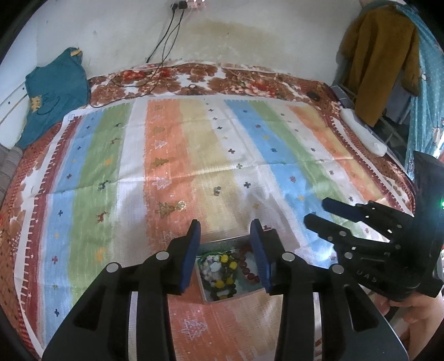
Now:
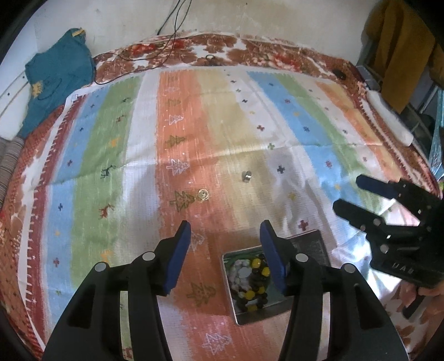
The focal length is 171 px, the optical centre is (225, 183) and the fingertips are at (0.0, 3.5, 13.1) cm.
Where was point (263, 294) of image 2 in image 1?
[232, 285]
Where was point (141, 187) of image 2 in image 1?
[131, 199]
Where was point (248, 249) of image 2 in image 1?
[218, 247]
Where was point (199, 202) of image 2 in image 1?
[178, 211]
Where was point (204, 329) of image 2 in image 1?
[183, 315]
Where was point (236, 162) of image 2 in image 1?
[209, 179]
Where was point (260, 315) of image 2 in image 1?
[231, 303]
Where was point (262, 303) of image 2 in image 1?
[231, 293]
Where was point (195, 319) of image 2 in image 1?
[174, 306]
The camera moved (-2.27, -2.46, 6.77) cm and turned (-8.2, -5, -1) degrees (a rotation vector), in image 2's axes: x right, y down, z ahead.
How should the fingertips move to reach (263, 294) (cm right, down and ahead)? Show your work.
In image 1: (232, 285)
Lens distortion: too large to triangulate
Depth by eye ≈ 20.3 cm
Right of the camera ≈ 5.5 cm
Down from the camera ≈ 15.9 cm
From the fingertips = (right, down, depth) - fingertips = (5.5, 15.9, 20.3) - (0.0, 3.5, 13.1) = (5.5, 12.4, 7.2) cm
If I closed now, would that point be between the fingertips? no
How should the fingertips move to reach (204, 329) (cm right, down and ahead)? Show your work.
In image 1: (183, 315)
Lens distortion: too large to triangulate
Depth by eye ≈ 17.2 cm
Right of the camera ≈ -2.9 cm
Down from the camera ≈ 20.4 cm
From the fingertips = (right, down, depth) - fingertips = (-2.9, 20.4, 17.2) - (0.0, 3.5, 13.1) = (-2.9, 16.9, 4.1) cm
If I closed now, would that point be between the fingertips? no
